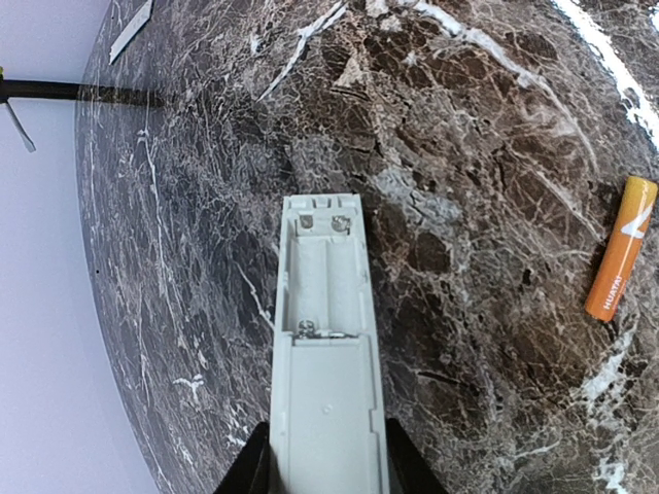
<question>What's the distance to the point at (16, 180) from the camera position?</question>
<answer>The point at (16, 180) sits 50.8 cm from the camera.</answer>
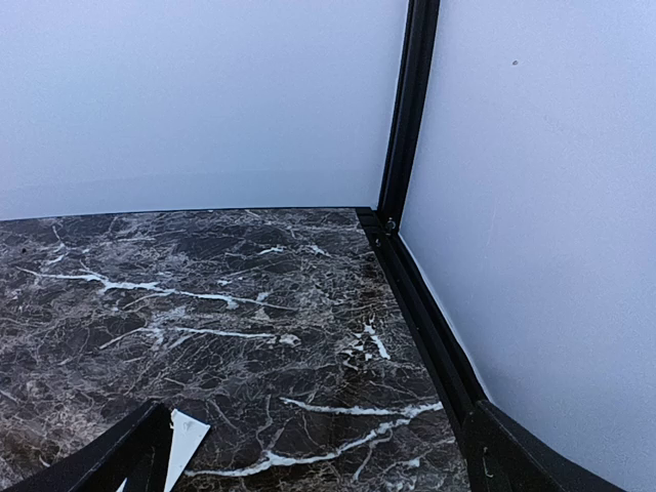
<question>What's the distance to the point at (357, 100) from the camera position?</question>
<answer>The point at (357, 100) sits 42.8 cm from the camera.</answer>
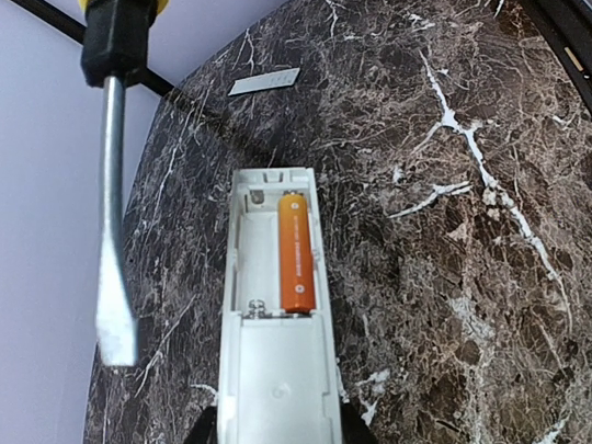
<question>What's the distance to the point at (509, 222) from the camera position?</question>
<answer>The point at (509, 222) sits 23.1 cm from the camera.</answer>
